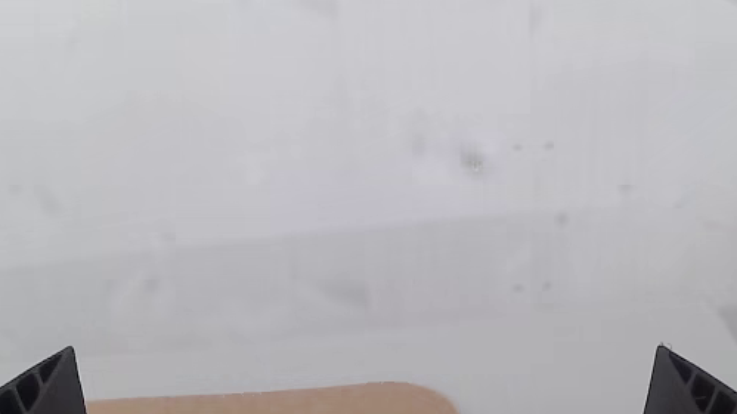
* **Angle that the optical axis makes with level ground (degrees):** 26 degrees
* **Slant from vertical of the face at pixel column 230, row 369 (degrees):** 90 degrees
